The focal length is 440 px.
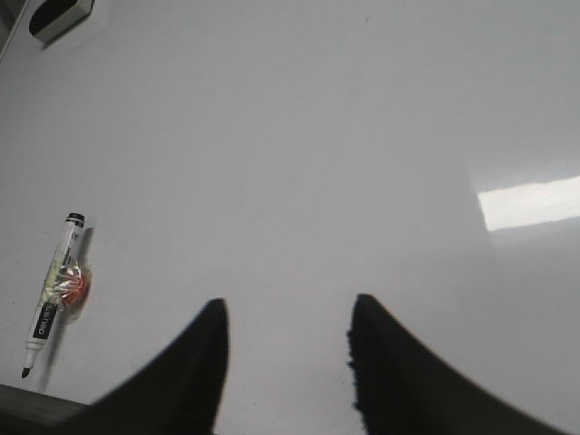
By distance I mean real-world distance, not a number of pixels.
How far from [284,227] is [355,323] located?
19.0cm

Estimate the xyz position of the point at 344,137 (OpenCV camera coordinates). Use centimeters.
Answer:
(3.4, -4.7, 29.5)

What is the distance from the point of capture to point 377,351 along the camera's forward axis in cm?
9.1

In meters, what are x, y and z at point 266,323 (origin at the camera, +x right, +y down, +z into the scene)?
(-0.017, 0.072, 0.277)

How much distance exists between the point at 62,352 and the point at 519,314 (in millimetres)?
348

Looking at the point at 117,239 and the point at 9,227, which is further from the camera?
the point at 9,227

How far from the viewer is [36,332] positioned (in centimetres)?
36.1

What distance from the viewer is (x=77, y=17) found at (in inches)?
24.08

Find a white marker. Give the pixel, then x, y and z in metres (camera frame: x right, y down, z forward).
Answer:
(53, 304), at (-0.199, 0.080, 0.370)

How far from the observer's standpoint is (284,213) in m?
0.300

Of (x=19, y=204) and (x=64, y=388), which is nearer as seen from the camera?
(x=64, y=388)

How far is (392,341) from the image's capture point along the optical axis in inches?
3.54

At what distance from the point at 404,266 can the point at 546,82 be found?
0.122 meters

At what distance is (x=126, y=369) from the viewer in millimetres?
326

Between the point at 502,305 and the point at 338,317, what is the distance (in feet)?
0.282

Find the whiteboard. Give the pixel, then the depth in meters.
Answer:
[317, 119], 0.313 meters

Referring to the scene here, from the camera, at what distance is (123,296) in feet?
1.169

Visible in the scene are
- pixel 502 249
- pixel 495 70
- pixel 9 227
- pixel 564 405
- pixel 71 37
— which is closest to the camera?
pixel 564 405

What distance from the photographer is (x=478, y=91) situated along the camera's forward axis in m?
0.254
